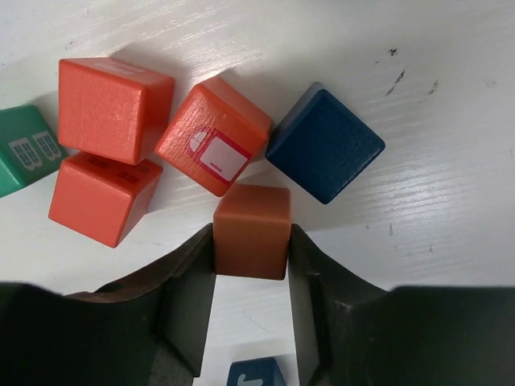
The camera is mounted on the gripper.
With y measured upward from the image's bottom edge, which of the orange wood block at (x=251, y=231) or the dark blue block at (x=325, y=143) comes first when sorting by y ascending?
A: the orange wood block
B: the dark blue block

A

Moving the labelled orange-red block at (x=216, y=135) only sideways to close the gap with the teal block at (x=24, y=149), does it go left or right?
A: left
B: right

A

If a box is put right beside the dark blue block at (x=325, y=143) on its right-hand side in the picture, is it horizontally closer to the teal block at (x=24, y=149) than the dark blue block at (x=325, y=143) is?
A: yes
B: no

B

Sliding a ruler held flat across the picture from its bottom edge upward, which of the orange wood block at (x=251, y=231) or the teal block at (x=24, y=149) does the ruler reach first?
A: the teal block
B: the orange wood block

B

